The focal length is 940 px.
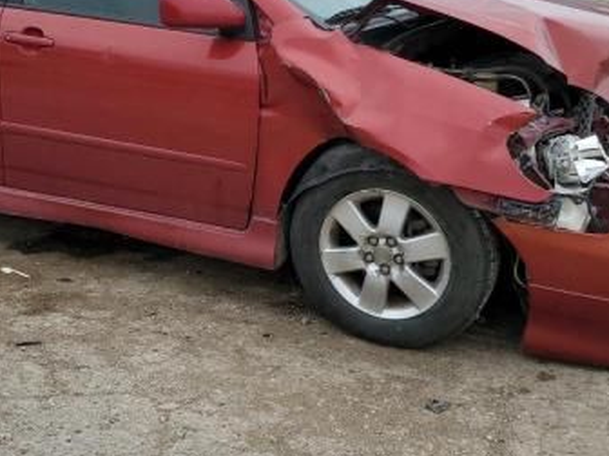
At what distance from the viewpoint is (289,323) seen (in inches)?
140

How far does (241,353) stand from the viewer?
332 cm

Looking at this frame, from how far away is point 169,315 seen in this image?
3.58 metres

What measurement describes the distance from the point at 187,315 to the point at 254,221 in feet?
1.49

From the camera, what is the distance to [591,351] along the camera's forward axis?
3.20 meters

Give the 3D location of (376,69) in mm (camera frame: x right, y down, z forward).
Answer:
(240, -532, 3151)

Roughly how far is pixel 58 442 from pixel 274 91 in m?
1.37

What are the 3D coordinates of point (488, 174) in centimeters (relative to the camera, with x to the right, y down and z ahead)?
(57, -17, 297)

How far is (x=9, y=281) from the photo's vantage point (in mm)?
3853

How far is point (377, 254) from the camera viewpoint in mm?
3275

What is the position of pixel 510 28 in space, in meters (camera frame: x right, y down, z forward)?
(0.67, -0.65, 3.08)

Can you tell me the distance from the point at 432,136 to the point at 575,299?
0.69 metres

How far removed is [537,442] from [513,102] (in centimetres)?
103

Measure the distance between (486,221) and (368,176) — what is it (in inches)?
16.2

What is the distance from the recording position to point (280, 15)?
3313 millimetres

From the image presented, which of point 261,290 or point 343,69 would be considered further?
point 261,290

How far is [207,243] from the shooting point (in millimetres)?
3563

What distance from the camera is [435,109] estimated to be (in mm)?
3035

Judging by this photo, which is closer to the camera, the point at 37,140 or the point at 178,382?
the point at 178,382

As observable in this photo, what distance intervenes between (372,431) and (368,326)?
544 millimetres
